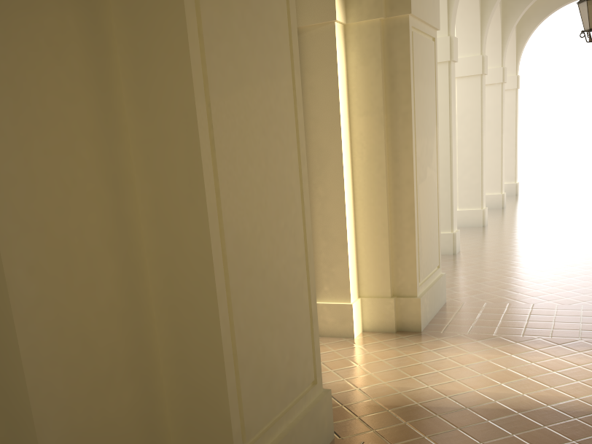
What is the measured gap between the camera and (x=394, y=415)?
533 cm

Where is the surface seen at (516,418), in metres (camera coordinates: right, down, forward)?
(1.81, 1.60, 5.11)

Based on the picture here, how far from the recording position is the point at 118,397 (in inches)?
133

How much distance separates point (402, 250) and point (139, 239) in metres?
4.63

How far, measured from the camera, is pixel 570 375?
5.96 meters

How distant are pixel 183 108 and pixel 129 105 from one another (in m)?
0.35

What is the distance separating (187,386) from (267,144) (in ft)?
5.21

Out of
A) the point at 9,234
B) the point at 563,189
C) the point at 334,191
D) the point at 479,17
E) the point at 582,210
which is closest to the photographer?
the point at 9,234

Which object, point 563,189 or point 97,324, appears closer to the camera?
point 97,324

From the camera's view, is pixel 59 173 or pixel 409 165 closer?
pixel 59 173

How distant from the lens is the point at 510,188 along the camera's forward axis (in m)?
23.1

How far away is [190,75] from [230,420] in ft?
6.26

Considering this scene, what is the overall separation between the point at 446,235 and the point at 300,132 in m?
8.60

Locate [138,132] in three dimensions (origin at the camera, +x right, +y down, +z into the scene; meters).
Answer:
(-0.86, -0.48, 3.57)

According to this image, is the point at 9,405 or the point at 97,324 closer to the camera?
the point at 9,405

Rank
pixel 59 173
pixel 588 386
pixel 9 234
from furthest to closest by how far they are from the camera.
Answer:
pixel 588 386
pixel 59 173
pixel 9 234

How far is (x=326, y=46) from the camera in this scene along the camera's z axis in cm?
736

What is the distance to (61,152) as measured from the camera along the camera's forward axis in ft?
10.3

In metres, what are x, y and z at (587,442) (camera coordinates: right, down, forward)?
(2.16, 1.63, 4.61)

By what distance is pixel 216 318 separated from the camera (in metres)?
3.54

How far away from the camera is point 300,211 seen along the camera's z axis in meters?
4.58

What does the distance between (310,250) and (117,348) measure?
178 centimetres

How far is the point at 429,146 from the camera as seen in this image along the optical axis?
825 centimetres
